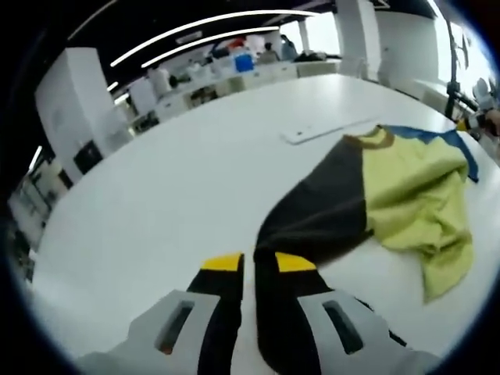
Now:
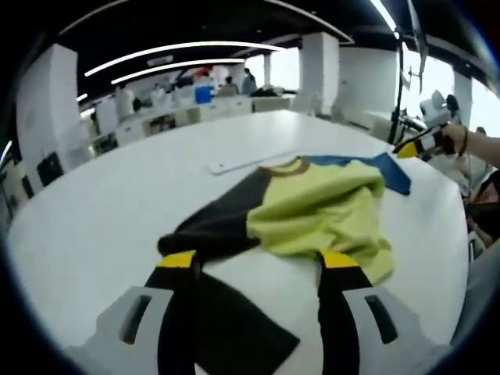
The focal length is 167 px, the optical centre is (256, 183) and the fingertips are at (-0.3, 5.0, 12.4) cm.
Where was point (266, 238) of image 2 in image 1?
[380, 229]
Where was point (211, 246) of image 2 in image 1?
[323, 241]
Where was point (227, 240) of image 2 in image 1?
[346, 236]
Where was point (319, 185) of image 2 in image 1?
[429, 165]
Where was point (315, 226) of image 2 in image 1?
[416, 213]
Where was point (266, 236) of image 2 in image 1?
[380, 226]
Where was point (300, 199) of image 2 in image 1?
[412, 181]
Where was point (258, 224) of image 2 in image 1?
[375, 212]
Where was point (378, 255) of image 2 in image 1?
[464, 249]
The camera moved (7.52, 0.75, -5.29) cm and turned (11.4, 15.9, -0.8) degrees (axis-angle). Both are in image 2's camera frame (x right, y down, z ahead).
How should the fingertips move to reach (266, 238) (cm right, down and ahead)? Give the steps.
Match in image 1: (380, 229)
Lens distortion: too large to triangulate
Estimated depth ≈ 19.5 cm
Right of the camera ≈ 1.2 cm
Down from the camera ≈ 6.7 cm
From the fingertips = (right, down, depth) − fingertips = (1.2, 6.7, 19.5) − (-0.3, 5.0, 12.4) = (1.5, 1.7, 7.1) cm
Between the fingers? no
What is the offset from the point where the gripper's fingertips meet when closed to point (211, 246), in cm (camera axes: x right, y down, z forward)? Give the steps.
Match in image 1: (323, 241)
Lens distortion: too large to triangulate
Estimated depth ≈ 17.4 cm
Right of the camera ≈ -5.1 cm
Down from the camera ≈ 7.1 cm
From the fingertips = (right, down, depth) − fingertips = (-5.1, 7.1, 17.4) − (-0.3, 5.0, 12.4) = (-4.8, 2.1, 5.0) cm
Between the fingers? no
